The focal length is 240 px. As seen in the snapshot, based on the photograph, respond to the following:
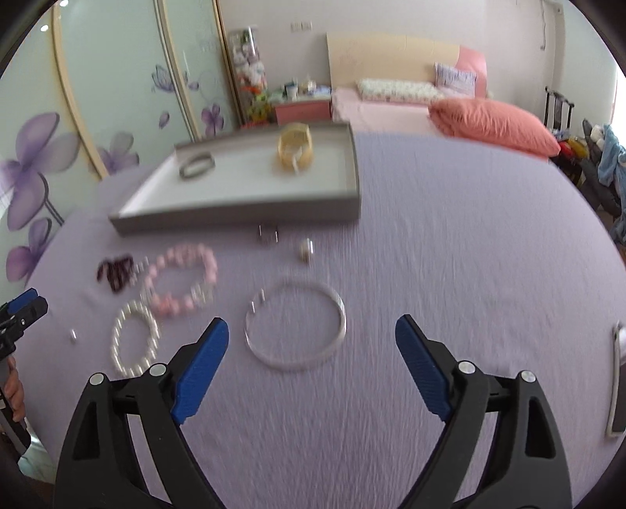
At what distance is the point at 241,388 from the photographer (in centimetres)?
13.7

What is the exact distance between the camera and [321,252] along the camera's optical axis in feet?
0.675

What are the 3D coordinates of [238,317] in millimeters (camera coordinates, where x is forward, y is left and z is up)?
(172, 55, -48)

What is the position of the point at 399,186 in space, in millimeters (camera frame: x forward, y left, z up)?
(260, -101, 78)

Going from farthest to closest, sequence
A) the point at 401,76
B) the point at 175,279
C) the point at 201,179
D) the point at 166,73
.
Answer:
the point at 401,76 > the point at 166,73 > the point at 201,179 > the point at 175,279

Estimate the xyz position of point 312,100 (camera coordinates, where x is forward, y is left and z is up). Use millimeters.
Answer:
(1603, -1, 1185)

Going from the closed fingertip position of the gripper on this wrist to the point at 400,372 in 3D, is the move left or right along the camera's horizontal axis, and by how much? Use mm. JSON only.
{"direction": "right", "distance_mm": 55}

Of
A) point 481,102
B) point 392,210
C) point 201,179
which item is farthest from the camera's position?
point 481,102

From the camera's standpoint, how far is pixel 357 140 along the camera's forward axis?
1.148 ft

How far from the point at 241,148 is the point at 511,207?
408 mm

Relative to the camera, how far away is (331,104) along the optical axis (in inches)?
63.22

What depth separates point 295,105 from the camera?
164.2cm

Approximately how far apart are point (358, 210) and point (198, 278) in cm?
15.1

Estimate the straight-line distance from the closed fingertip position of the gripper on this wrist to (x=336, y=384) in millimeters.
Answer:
47

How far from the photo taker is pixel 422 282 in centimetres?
17.6

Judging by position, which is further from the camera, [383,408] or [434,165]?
[434,165]

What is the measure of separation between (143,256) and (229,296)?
0.453ft

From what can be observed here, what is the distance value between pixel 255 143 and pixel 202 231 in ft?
0.661

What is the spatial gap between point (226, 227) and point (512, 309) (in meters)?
0.271

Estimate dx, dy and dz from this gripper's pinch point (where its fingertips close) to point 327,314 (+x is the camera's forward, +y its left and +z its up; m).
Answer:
(0.038, -0.010, -0.006)

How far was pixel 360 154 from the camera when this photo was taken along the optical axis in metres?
0.317

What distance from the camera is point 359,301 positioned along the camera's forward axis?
17.2 cm

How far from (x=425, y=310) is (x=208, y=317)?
165mm

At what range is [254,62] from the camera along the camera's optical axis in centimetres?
147.1

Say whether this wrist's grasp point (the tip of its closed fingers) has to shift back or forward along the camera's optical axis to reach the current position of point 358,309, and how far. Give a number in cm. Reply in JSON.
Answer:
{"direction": "forward", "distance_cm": 3.8}

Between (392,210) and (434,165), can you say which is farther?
(434,165)
